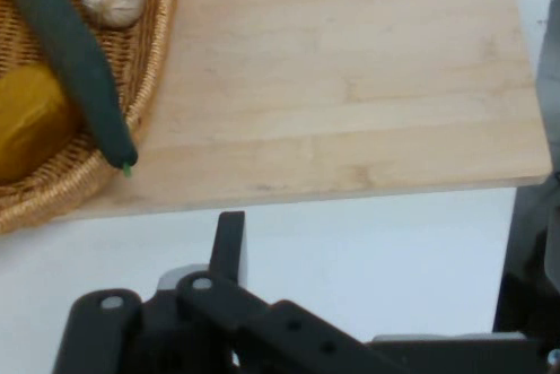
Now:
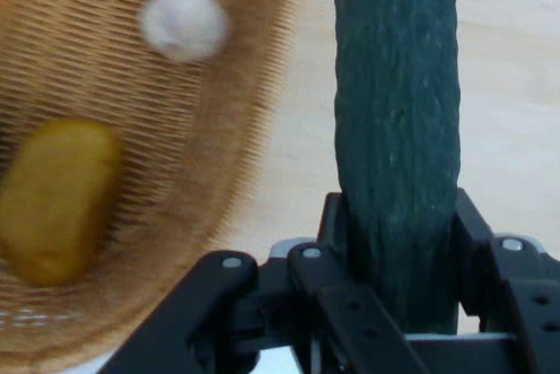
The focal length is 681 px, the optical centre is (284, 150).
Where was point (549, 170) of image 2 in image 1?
[417, 36]
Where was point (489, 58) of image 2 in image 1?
out of view
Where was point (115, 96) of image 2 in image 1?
hidden
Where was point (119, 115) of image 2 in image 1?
hidden
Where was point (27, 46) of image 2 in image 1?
[6, 41]
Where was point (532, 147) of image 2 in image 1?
[399, 24]
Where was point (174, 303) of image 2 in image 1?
on the gripper
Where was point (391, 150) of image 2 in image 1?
out of view
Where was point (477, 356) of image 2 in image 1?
on the gripper
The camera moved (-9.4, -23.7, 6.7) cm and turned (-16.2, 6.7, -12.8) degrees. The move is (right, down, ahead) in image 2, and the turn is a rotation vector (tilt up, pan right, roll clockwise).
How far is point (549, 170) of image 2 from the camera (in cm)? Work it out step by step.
Same point in image 1: (417, 36)
Lens distortion: small
Corrected for the turn = (417, 36) rotated by (16.2, -6.7, 12.8) degrees = (390, -145)
Shift in y = -145 - 170 = -315 px
Pixels from centre = -145 - 150 = -295 px
Depth = (focal length * move down - pixels from centre * move ahead) / shift = (681 * (-23.7) - (-295) * 6.7) / (-315) = (-16139.7 - (-1976.5)) / (-315) = -14163.2 / (-315) = 45.0 cm
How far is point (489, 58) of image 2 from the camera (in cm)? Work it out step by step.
Same point in image 1: out of view, so can't triangulate
Estimated depth: about 45.8 cm
